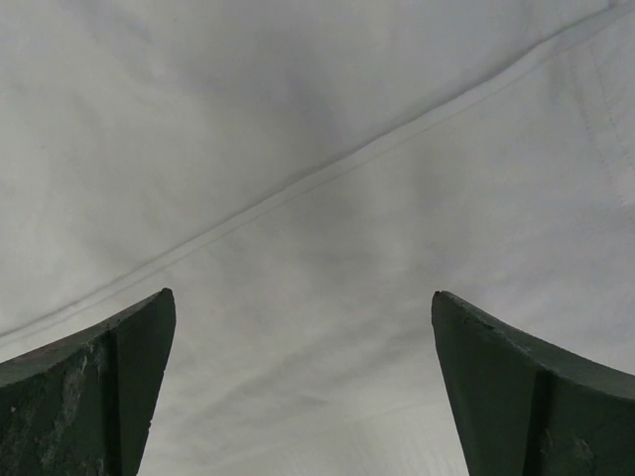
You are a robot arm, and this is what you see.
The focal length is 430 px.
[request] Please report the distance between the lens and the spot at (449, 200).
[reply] 167 millimeters.
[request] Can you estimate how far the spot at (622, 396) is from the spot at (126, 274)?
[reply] 193 millimeters.
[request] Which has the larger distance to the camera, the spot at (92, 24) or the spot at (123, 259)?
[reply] The spot at (123, 259).
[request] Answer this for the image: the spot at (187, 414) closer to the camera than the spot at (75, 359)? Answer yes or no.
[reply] No.
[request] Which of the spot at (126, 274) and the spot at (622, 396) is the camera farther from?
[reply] The spot at (126, 274).
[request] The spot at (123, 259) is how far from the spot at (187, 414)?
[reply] 85 millimeters.
